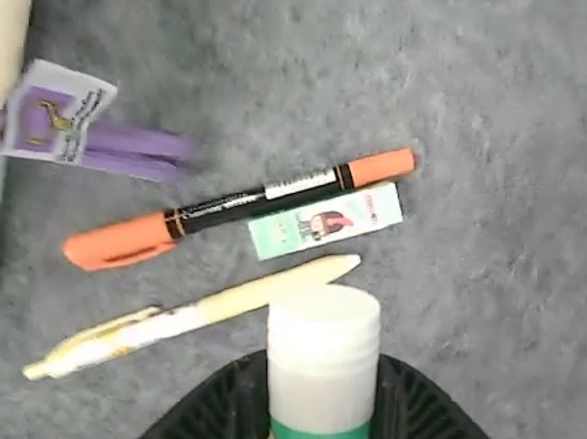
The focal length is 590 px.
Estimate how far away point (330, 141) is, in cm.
23.6
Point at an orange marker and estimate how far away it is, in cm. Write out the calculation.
Pixel: (236, 206)
Endpoints: (67, 258), (415, 166)
Apparent size = √((415 − 67)² + (258 − 166)²) = 360 px
Physical size ≈ 14.0 cm
Distance = focal length × physical size / apparent size = 590 × 14.0 / 360 = 22.9 cm
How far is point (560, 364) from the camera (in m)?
0.269
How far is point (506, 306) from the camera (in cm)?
26.0
